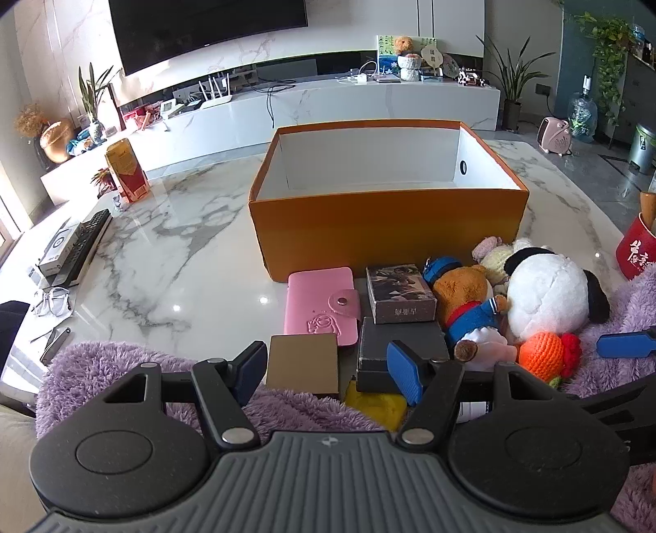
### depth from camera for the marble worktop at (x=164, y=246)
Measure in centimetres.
44.8 centimetres

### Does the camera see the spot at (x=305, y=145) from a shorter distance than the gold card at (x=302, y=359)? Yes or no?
no

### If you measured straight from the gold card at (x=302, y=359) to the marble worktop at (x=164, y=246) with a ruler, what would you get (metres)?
0.338 metres

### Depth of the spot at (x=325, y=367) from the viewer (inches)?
9.4 inches

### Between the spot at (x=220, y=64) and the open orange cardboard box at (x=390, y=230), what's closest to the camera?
the open orange cardboard box at (x=390, y=230)

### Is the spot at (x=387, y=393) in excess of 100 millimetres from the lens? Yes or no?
yes

